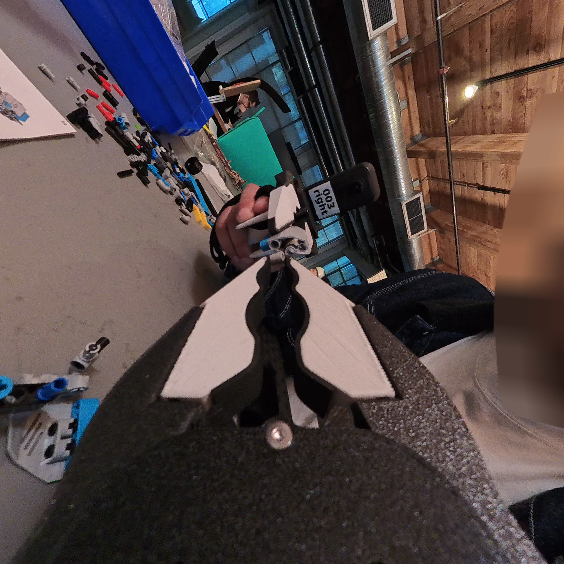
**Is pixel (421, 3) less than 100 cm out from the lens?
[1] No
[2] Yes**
[1]

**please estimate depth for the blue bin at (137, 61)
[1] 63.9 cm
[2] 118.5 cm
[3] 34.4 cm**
[3]

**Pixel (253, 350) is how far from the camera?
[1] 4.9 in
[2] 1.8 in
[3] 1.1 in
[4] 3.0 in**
[4]

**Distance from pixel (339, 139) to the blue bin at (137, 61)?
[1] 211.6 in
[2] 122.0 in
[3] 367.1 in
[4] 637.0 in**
[1]

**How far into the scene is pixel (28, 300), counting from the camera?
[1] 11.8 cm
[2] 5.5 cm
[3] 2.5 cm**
[1]

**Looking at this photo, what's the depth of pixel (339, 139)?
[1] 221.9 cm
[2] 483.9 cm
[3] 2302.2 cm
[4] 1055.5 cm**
[2]

